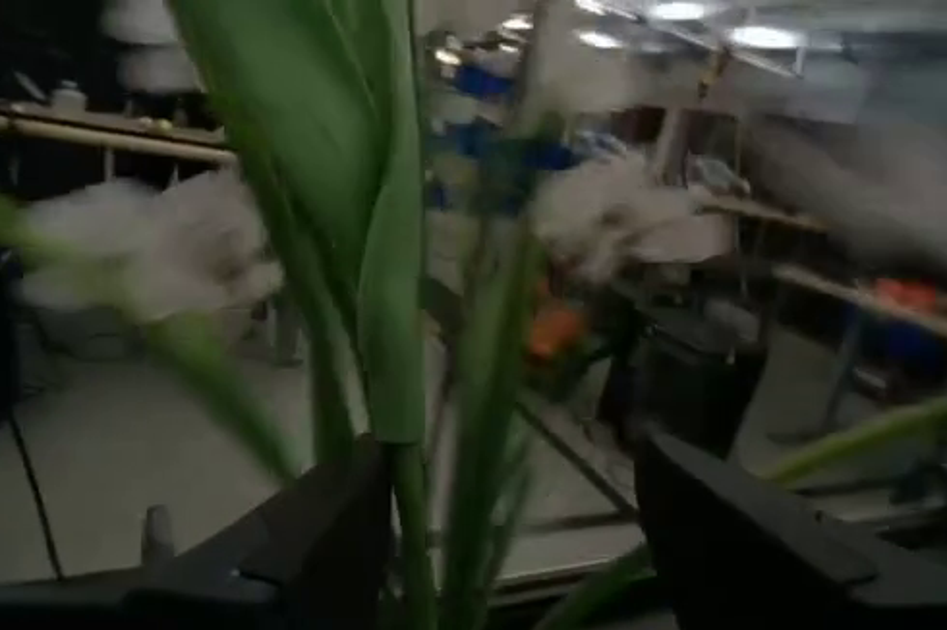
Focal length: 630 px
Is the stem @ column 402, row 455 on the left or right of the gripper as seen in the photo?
Left
